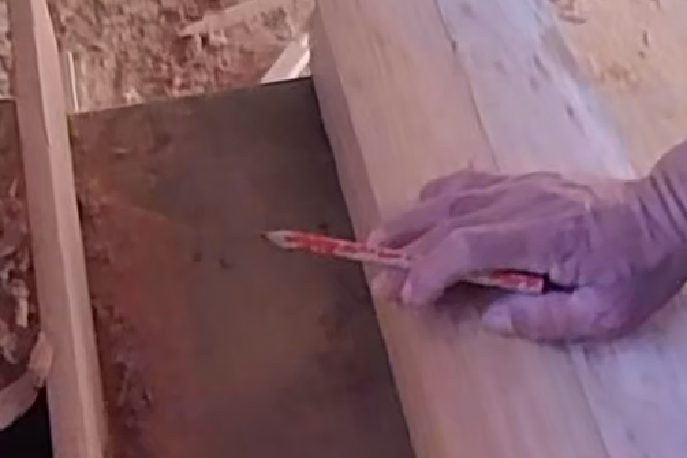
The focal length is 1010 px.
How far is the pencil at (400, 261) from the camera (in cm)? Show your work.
Opposite edges: (265, 235), (550, 288)
True size across the view: about 15.3 cm
Apparent size = sqrt((550 - 265)^2 + (288 - 235)^2) = 290 px
Distance from the camera = focal length * true size / apparent size = 1010 * 15.3 / 290 = 53.3 cm
